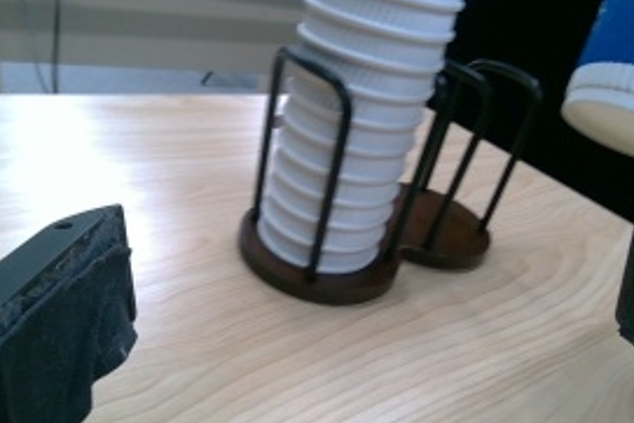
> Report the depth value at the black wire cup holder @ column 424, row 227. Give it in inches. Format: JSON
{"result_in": 14.9}
